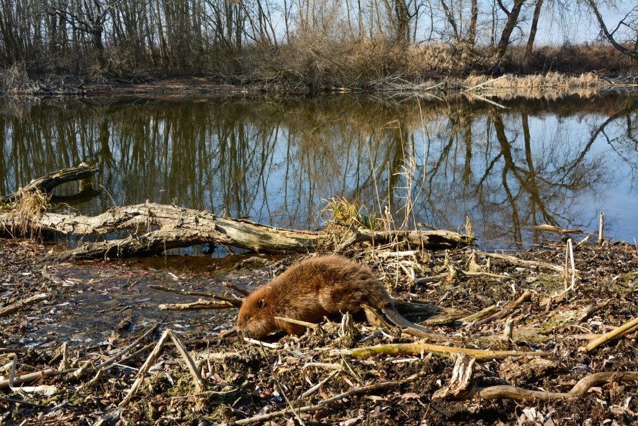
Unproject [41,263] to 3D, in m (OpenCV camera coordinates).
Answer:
(-3.69, 0.67, 6.74)

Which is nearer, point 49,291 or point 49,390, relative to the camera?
point 49,390

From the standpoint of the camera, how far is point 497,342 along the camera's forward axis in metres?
3.33

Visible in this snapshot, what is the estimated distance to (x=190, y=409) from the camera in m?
2.94

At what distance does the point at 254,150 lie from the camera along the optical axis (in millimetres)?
15099

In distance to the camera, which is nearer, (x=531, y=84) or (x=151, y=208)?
(x=151, y=208)

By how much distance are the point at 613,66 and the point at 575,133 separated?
28848mm

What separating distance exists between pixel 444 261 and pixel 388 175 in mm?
5768

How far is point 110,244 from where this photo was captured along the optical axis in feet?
23.4

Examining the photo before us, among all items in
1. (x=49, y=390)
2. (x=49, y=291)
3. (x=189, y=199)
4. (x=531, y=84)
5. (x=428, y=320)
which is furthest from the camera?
(x=531, y=84)

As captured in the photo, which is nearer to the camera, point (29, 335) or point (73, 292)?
point (29, 335)

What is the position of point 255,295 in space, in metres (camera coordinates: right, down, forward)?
(-0.53, 0.70, 4.26)

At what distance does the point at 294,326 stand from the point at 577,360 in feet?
6.63

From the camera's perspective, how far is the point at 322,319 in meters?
4.15

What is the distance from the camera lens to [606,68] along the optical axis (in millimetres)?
40331

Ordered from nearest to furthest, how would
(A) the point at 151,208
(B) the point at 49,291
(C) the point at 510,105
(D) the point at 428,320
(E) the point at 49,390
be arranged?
1. (E) the point at 49,390
2. (D) the point at 428,320
3. (B) the point at 49,291
4. (A) the point at 151,208
5. (C) the point at 510,105

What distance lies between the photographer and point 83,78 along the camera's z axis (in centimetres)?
3491

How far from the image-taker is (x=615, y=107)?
23.4 m

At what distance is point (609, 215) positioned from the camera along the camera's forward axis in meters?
8.88

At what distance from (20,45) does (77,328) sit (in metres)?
37.7

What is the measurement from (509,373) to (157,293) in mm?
4011

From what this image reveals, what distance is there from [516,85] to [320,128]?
24796mm

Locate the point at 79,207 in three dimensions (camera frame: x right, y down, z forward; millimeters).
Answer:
(-4790, -110, 10108)
